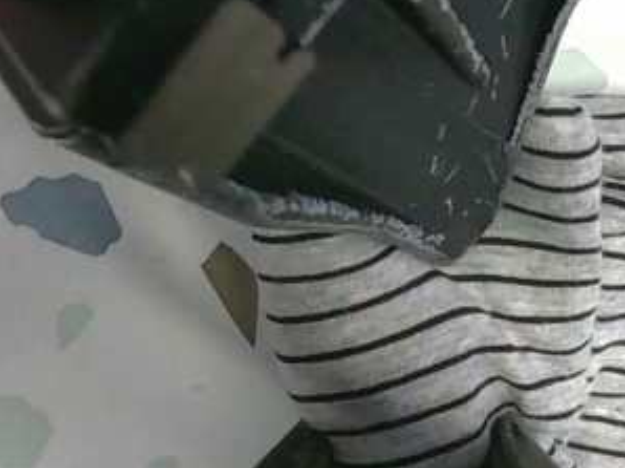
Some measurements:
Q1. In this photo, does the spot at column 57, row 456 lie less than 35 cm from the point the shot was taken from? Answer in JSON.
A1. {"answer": true}

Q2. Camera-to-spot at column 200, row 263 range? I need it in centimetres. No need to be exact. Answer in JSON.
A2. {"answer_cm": 15}

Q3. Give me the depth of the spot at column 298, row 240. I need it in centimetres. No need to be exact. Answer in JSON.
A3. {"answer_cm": 12}

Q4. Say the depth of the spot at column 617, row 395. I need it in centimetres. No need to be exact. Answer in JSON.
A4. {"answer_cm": 15}

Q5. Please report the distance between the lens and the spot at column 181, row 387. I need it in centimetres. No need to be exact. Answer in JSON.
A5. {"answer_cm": 15}

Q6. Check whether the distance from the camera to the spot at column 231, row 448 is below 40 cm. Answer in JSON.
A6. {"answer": true}

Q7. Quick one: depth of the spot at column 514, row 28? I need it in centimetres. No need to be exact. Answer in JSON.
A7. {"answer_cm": 10}

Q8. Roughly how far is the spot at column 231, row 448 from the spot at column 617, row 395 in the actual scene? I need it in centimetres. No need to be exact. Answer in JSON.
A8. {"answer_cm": 7}

